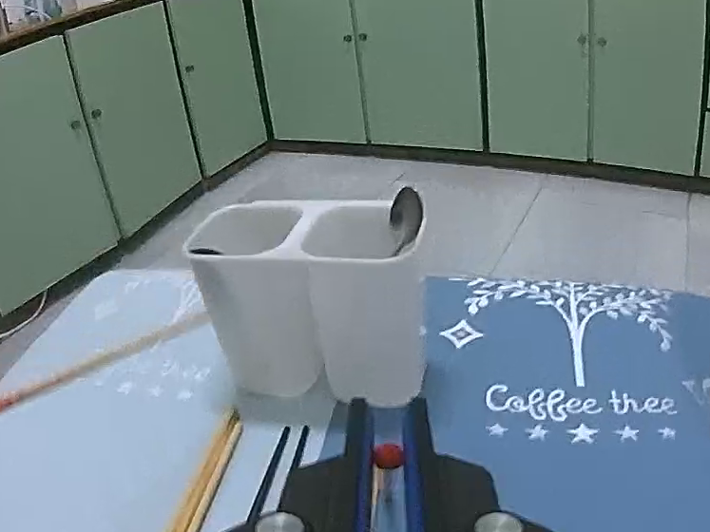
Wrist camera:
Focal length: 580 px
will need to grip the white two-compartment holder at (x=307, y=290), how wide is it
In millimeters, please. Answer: 144 mm
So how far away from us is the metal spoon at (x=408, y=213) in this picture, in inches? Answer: 14.5 in
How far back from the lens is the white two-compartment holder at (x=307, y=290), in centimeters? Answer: 35.3 cm
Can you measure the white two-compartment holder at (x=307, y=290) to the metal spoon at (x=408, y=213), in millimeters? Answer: 80 mm
